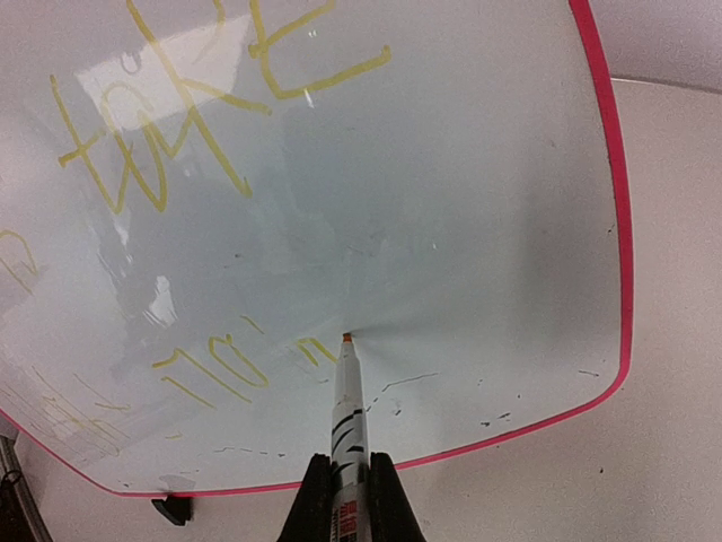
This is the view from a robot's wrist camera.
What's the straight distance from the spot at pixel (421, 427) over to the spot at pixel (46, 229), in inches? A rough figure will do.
I get 7in.

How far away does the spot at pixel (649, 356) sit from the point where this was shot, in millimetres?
Close to 188mm.

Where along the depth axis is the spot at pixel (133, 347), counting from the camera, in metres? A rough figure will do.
About 0.15m.

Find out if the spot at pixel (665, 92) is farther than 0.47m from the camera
no

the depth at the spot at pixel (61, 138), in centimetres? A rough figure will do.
I'd estimate 10cm.

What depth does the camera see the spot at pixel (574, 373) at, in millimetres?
Roughly 147mm from the viewpoint.

